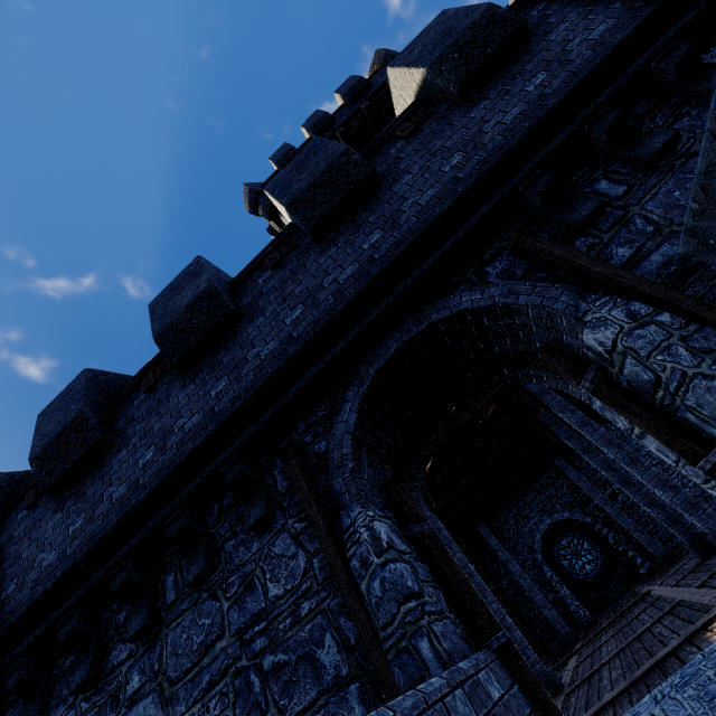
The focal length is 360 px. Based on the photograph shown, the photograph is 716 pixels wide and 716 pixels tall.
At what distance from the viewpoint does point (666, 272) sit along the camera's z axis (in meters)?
3.30

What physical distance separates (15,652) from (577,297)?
322 inches

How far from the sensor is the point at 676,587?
778 cm

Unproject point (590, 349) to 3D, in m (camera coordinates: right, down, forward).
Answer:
(2.39, -0.09, 3.69)

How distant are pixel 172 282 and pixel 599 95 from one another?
6824mm

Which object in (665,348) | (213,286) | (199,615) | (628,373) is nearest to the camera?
(665,348)

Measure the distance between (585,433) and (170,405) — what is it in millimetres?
9205

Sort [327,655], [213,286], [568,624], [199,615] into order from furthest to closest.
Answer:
[568,624]
[213,286]
[199,615]
[327,655]

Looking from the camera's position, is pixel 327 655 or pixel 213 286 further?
pixel 213 286

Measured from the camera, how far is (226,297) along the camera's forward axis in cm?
565

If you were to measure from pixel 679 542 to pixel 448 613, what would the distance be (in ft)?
59.9

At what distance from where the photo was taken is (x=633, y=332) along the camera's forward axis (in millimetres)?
3025

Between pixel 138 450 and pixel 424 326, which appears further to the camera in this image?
pixel 138 450

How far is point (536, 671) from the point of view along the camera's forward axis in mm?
7285

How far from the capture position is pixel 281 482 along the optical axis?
438 cm

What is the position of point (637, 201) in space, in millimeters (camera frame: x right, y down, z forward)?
(2938, -1642, 3768)

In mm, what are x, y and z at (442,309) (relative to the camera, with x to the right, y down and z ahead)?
(1009, -581, 4277)

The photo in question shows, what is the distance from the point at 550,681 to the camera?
7.06m

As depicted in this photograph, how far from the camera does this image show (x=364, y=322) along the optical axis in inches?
172

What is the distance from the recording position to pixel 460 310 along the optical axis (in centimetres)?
415

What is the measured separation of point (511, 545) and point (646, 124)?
18973mm

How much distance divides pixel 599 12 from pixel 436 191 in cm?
326
